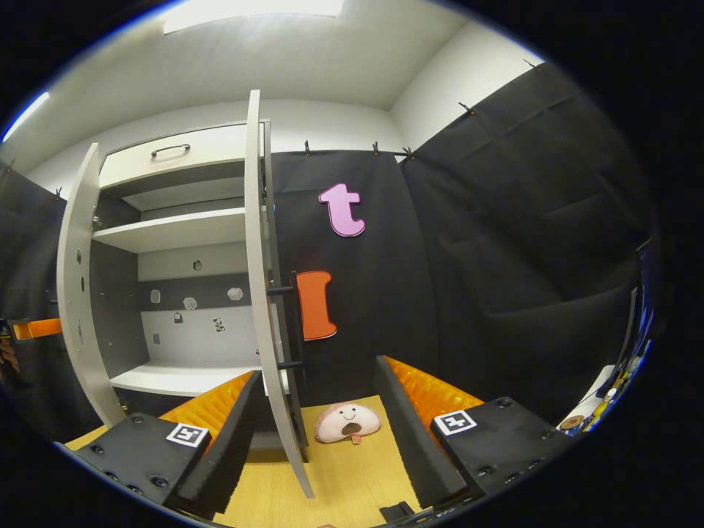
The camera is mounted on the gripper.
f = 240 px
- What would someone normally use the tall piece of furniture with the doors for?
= Storing things
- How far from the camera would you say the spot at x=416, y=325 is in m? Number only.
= 0.899
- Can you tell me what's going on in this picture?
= A gripper with orange and black fingers faces an open pale cabinet in a room hung with black cloth, with a smiling plush toy below.
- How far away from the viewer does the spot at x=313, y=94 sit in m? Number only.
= 1.444
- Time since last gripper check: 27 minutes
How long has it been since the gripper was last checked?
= 27 minutes
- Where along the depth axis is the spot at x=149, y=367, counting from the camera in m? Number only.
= 0.447
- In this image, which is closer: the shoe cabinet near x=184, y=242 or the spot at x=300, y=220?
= shoe cabinet near x=184, y=242
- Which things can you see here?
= Cabinet, plush toy, two letter shapes, black curtains, gripper fingers
